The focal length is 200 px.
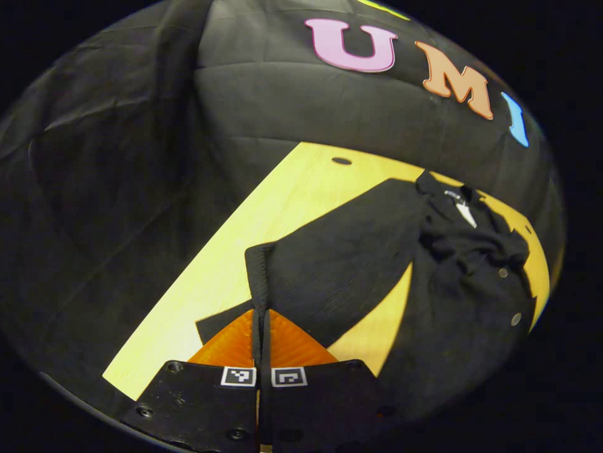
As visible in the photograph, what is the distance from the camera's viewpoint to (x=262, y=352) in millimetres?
83

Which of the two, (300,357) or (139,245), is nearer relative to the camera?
(300,357)

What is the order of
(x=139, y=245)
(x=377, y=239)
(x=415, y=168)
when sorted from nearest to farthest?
(x=377, y=239)
(x=139, y=245)
(x=415, y=168)

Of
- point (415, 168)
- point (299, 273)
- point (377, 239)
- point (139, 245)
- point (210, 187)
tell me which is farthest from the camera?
point (210, 187)

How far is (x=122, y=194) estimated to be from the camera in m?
0.336

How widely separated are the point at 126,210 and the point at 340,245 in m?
0.505

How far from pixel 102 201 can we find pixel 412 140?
35.91 inches

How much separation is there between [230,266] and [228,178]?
71.1 centimetres

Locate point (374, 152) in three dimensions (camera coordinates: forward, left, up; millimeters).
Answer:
(618, -264, 285)

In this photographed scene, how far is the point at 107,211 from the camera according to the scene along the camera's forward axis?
29.5 centimetres

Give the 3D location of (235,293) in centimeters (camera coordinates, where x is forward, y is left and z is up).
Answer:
(18.2, 6.5, -7.7)

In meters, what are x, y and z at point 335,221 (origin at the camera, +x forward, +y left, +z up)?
(0.283, -0.049, 0.008)

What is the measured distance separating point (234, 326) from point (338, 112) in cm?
68.1

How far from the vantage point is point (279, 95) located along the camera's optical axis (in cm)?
53.1

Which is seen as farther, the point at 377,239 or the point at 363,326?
the point at 377,239

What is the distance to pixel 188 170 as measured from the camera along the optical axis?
614 mm

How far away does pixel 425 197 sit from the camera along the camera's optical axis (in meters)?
0.352

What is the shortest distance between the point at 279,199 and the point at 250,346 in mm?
272

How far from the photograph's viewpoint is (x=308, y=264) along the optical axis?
0.217 m

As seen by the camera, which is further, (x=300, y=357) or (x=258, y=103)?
(x=258, y=103)

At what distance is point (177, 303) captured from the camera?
0.160 meters

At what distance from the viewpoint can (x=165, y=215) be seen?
521 mm

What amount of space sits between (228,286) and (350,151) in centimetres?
59.0
